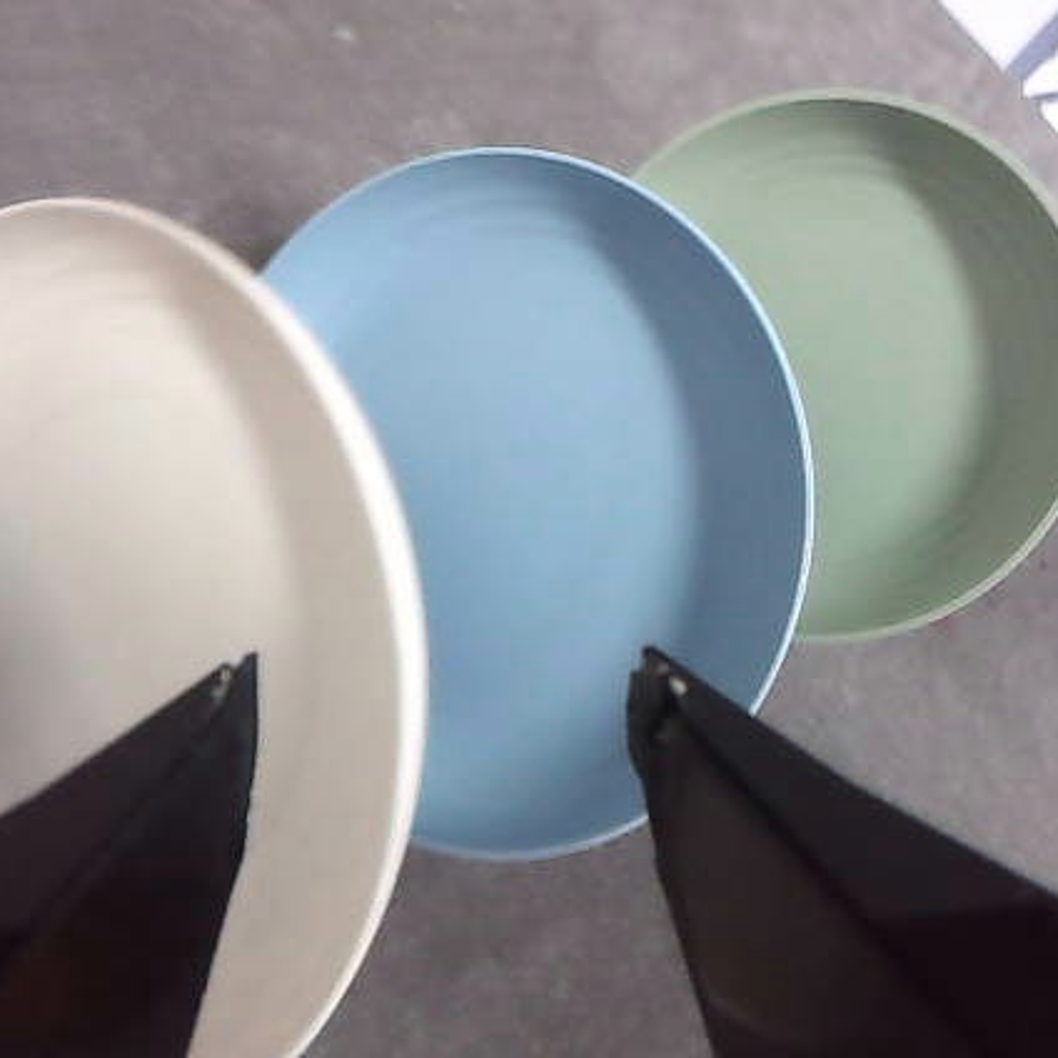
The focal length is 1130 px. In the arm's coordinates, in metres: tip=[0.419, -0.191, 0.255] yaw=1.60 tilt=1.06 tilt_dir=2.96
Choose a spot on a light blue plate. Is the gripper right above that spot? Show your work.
Light blue plate: pixel (565, 370)
Where the gripper would land: (233, 955)
Gap right in the picture ≈ 0.076 m
Gap up in the picture ≈ 0.166 m
Picture right, in the arm's axes = (cos(yaw), sin(yaw)) = (cos(1.60), sin(1.60)) = (-0.029, 1.000)
Picture up, in the arm's axes = (-sin(yaw), cos(yaw)) = (-1.000, -0.029)
Move = gap right · picture right + gap up · picture up = 0.076 · (-0.029, 1.000) + 0.166 · (-1.000, -0.029) = (-0.168, 0.071) m
New position = tip + move = (0.419, -0.191) + (-0.168, 0.071) = (0.251, -0.120) m
Distance to move = √((-0.168)² + 0.071²) = 0.182 m
Lined up (within 0.02 m)? 0.182 ≥ 0.02, so no
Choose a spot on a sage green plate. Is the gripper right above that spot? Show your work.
Sage green plate: pixel (909, 260)
Where the gripper would land: (233, 955)
Gap right in the picture ≈ 0.207 m
Gap up in the picture ≈ 0.245 m
Picture right, in the arm's axes = (cos(yaw), sin(yaw)) = (cos(1.60), sin(1.60)) = (-0.029, 1.000)
Picture up, in the arm's axes = (-sin(yaw), cos(yaw)) = (-1.000, -0.029)
Move = gap right · picture right + gap up · picture up = 0.207 · (-0.029, 1.000) + 0.245 · (-1.000, -0.029) = (-0.251, 0.200) m
New position = tip + move = (0.419, -0.191) + (-0.251, 0.200) = (0.168, 0.009) m
Distance to move = √((-0.251)² + 0.200²) = 0.321 m
Lined up (within 0.02 m)? 0.321 ≥ 0.02, so no
